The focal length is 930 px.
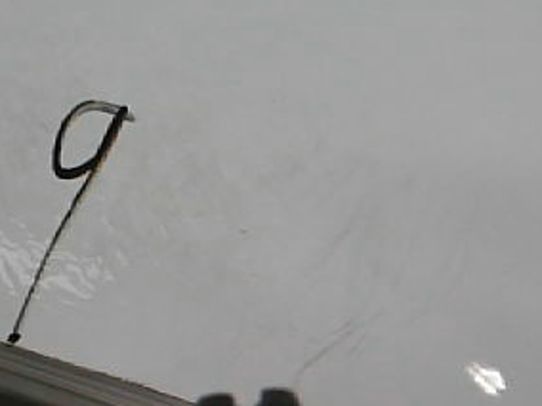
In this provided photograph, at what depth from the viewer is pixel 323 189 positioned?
346 millimetres

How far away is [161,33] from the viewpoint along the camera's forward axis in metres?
0.375

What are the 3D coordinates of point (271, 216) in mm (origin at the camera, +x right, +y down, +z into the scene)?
(0, 5, 351)

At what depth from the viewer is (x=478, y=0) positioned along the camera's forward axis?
33.4 cm

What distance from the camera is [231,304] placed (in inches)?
13.88

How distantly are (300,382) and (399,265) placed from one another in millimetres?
56

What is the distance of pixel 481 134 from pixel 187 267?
0.121m

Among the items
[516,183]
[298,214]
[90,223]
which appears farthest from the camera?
[90,223]

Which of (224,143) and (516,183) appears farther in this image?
(224,143)

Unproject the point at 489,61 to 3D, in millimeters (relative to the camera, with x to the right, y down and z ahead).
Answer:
(77, -50, 330)

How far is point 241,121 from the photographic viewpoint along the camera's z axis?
1.180ft

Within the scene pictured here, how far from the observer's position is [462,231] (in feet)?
1.072

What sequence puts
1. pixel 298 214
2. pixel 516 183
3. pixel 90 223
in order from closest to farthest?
pixel 516 183 → pixel 298 214 → pixel 90 223

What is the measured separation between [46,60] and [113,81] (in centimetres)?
3.4

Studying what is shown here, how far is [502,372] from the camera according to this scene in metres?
0.317

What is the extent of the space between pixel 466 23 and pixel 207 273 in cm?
13.3

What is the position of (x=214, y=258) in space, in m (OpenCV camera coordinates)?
(-0.022, 0.021, 0.357)

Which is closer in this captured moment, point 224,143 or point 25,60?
point 224,143

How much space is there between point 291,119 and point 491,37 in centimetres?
7.8

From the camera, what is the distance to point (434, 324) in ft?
1.071

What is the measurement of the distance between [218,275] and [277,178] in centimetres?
4.4

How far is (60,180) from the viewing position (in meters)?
0.384
